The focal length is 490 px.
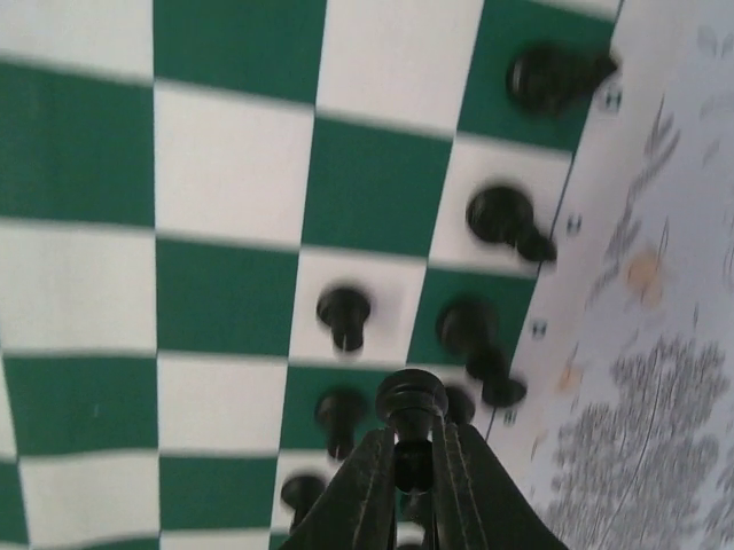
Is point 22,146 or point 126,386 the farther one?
point 126,386

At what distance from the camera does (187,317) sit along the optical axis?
14.4 centimetres

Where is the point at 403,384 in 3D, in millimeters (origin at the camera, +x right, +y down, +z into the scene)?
(8, 23, 104)

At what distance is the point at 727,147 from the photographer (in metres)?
0.143

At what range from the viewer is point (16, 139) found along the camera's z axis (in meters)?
0.120

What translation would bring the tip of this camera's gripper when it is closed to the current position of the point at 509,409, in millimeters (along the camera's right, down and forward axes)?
(41, 14, 80)

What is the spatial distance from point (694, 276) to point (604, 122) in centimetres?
7.0

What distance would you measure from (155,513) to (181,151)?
4.87 inches

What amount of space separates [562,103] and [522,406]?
0.361ft

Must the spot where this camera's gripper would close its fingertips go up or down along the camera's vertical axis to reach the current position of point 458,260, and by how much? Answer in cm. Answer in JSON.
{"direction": "up", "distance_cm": 3.9}

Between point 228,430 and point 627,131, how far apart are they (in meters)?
0.153

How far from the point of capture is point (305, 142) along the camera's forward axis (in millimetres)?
128

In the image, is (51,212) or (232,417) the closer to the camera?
(51,212)

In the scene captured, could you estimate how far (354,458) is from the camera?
0.078 meters

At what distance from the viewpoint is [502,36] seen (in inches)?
4.80

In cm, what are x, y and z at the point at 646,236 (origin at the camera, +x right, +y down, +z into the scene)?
(9.1, -1.3, 15.2)

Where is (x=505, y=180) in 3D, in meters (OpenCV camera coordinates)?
(0.040, -0.027, 0.138)

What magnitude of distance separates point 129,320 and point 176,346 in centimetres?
1.4

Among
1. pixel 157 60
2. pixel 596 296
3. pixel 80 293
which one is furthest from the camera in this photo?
pixel 596 296

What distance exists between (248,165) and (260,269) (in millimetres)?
29

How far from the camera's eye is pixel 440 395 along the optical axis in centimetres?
10.5

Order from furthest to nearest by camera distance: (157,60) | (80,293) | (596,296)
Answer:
(596,296) > (80,293) > (157,60)

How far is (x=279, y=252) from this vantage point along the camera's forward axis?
13.9cm

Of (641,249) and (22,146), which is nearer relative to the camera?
(22,146)

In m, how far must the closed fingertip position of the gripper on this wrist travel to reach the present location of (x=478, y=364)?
0.061

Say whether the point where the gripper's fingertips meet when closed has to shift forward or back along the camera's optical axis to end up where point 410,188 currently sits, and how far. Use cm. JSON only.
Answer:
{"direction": "forward", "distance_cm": 4.1}

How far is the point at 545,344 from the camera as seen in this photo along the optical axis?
0.164 m
